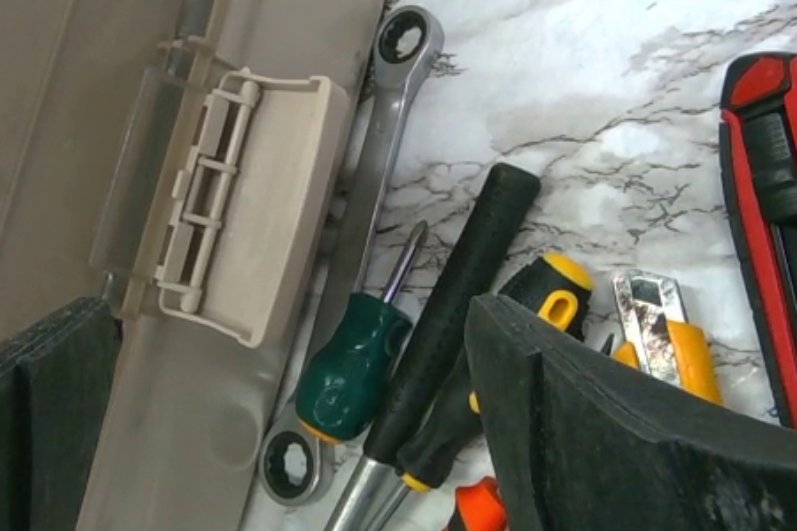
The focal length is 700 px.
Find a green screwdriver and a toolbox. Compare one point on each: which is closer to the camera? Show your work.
Green screwdriver: at (342, 381), depth ~ 27.4 cm
Toolbox: at (55, 57), depth ~ 21.2 cm
Comparison: 21.2 < 27.4
Closer: toolbox
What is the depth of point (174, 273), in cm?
22.7
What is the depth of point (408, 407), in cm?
26.6
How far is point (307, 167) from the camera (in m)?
0.217
